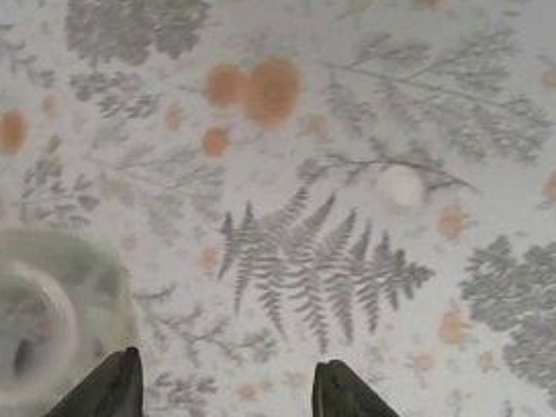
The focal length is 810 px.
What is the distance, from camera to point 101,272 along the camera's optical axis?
0.202 meters

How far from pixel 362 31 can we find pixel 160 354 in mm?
269

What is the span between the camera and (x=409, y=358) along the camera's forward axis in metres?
0.468

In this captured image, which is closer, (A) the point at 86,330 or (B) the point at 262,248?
(A) the point at 86,330

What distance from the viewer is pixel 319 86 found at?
0.515 meters

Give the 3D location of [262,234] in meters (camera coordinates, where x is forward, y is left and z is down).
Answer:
(0.535, 0.011, 0.018)

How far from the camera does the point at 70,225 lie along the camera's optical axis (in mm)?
651

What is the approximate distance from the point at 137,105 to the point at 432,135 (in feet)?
0.798

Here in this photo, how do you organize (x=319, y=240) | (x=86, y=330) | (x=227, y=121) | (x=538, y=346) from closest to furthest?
(x=86, y=330) → (x=538, y=346) → (x=319, y=240) → (x=227, y=121)

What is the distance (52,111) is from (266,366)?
11.71 inches

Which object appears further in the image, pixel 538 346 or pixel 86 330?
pixel 538 346

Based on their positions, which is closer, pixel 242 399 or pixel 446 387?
pixel 446 387

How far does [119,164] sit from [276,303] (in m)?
0.181

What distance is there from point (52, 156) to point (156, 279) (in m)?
0.158

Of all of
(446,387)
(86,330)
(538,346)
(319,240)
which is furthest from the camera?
(319,240)

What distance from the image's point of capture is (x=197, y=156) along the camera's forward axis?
22.51 inches

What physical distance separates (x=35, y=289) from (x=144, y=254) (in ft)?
1.333

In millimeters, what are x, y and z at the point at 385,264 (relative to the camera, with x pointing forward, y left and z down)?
(480, -63, 34)

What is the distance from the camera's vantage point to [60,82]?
666 mm

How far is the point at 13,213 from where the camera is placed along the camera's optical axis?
2.288 ft

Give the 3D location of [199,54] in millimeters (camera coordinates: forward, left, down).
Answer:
(576, 56, -108)

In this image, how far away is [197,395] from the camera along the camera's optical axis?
0.561 metres

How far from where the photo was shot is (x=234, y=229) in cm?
55.0
